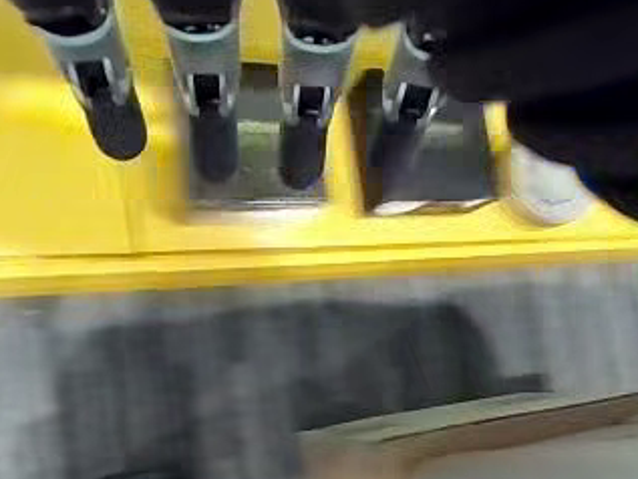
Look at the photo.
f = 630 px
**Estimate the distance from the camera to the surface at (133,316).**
62.4 cm

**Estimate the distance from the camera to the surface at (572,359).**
80.3 cm

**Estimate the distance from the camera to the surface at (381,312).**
72.0 cm

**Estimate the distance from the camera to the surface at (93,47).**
12.6 cm

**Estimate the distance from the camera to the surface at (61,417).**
57.9 cm

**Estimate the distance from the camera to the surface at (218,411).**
62.8 cm

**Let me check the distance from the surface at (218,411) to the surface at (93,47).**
54.9 cm

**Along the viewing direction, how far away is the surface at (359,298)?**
71.4 cm

